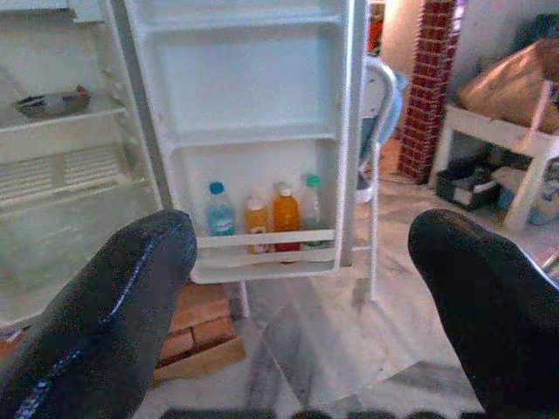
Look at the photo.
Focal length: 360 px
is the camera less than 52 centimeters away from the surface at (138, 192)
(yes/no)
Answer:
No.
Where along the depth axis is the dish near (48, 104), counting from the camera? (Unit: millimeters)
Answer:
754 millimeters.
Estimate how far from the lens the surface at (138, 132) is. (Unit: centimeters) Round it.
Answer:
66 centimeters.
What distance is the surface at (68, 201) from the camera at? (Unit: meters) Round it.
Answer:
0.80 meters.
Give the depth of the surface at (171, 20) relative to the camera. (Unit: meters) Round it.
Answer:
0.55 meters.
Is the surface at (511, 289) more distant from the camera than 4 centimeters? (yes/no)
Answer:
Yes.
